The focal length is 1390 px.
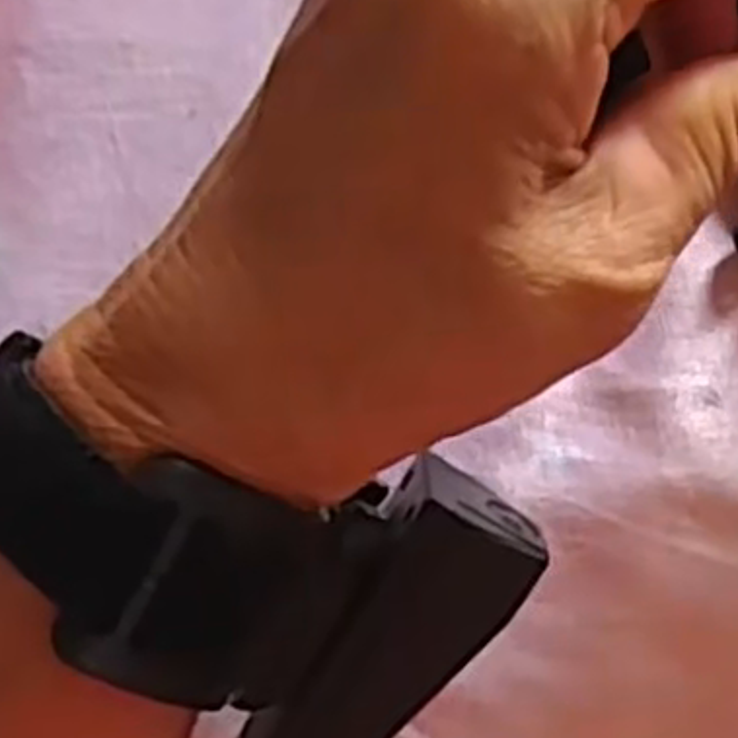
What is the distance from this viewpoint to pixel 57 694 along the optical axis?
0.214 meters

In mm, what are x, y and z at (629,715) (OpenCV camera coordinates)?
(52, 69, 273)

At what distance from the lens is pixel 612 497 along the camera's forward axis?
27.9 cm

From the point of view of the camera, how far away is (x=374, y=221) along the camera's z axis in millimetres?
199

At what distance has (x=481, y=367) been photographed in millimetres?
214

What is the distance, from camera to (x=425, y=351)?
0.684 feet

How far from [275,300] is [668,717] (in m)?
0.126

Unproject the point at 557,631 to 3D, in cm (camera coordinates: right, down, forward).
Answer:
(3.8, 5.3, 27.8)

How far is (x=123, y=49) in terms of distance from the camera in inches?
12.22

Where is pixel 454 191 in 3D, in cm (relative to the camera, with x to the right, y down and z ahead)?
(1.2, -2.5, 19.7)

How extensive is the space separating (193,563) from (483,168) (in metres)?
0.074

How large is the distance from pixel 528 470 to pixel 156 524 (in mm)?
96

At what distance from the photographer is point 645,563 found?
0.277 metres

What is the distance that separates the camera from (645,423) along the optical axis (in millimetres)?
281

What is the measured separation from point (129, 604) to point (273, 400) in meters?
0.037

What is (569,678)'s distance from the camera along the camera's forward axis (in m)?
0.276

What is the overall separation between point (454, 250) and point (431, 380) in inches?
0.87

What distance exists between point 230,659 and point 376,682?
0.111 feet
